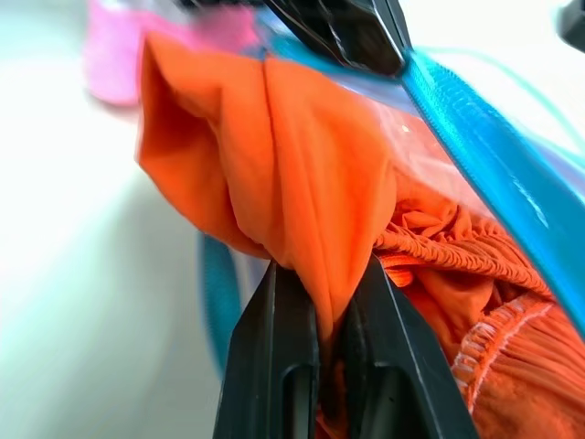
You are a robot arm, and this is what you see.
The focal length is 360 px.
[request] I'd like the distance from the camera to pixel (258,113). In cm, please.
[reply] The camera is 6.9 centimeters from pixel (258,113).
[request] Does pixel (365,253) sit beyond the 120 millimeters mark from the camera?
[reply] no
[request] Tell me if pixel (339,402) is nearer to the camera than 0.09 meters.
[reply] yes
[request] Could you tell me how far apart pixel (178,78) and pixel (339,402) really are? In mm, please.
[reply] Close to 71 millimeters.
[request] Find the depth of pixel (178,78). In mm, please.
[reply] Looks like 72 millimeters.
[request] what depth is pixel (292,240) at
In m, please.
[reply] Around 0.063 meters.
